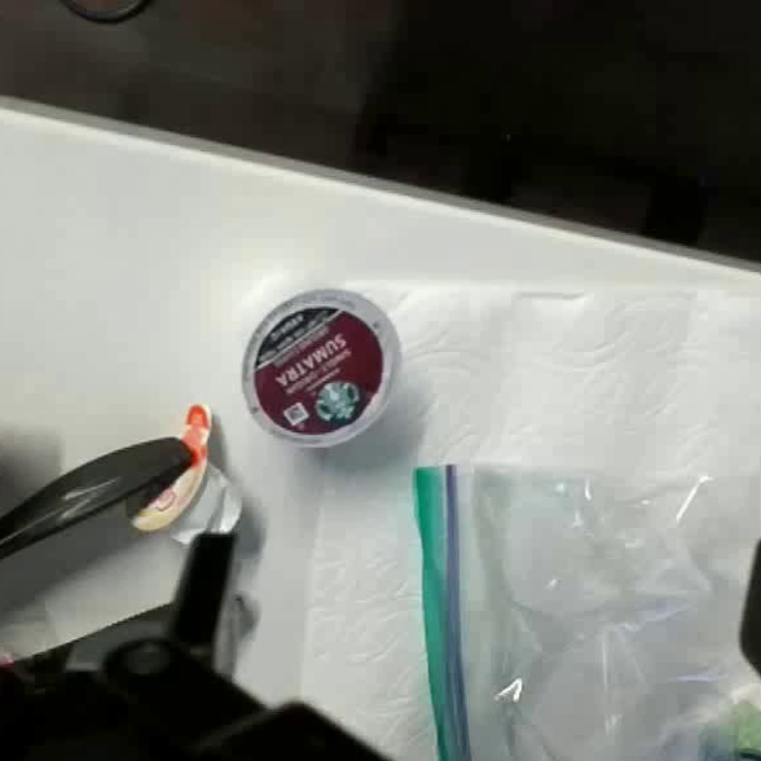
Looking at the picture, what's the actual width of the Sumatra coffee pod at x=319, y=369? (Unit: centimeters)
approximately 5 cm
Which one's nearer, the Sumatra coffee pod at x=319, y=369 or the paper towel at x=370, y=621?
the Sumatra coffee pod
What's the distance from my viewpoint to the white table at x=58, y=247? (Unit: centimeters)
approximately 30 cm
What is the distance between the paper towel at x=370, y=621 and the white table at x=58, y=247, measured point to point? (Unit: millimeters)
approximately 190 mm
